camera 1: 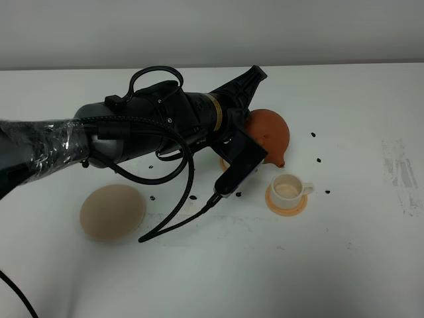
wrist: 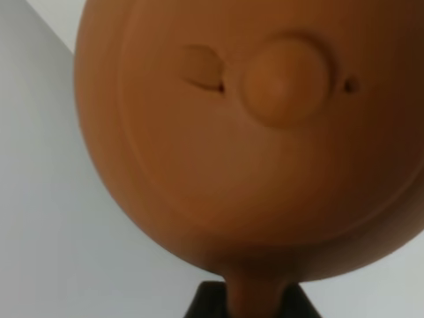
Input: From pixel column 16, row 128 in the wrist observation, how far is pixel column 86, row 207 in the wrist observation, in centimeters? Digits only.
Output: 9.3
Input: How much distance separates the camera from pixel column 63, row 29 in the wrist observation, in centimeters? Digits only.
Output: 49.7
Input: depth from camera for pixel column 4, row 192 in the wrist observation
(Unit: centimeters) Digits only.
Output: 46.6
